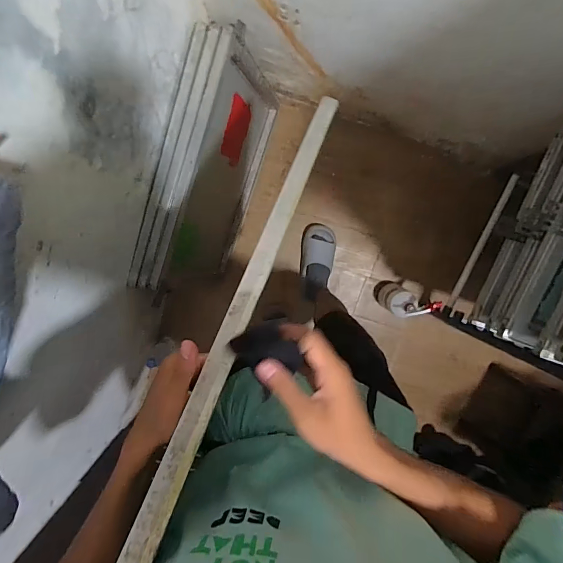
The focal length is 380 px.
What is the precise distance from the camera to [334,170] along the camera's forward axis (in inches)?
54.75

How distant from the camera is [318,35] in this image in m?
0.930

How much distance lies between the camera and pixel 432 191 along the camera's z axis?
1.412 meters

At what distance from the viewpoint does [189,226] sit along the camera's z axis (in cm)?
130.5

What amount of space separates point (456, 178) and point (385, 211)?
0.858ft

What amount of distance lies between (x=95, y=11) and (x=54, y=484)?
1.047 m

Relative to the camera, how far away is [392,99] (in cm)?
113.8

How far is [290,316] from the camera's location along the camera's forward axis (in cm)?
141.9

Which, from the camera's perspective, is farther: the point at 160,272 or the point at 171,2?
the point at 160,272

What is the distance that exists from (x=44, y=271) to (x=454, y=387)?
4.702 ft

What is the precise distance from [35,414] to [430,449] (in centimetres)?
137.7

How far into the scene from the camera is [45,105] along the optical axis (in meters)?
0.506

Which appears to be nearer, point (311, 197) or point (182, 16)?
point (182, 16)

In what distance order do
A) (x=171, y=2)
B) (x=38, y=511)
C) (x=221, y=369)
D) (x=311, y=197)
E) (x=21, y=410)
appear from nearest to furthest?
(x=221, y=369), (x=21, y=410), (x=171, y=2), (x=38, y=511), (x=311, y=197)

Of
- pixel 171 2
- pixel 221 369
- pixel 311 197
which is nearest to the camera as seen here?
pixel 221 369

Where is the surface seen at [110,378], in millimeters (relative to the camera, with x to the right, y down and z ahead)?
(-505, 287, 1066)

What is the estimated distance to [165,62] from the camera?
2.764ft

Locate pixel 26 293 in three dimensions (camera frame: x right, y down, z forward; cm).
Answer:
(-41.3, 2.0, 57.9)

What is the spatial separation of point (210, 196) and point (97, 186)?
2.016ft

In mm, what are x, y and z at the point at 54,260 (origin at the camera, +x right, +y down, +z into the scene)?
(-397, -36, 631)

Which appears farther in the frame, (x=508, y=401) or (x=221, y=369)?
(x=508, y=401)

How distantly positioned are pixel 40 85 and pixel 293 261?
1.006 meters

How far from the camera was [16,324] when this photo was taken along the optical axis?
1.875ft
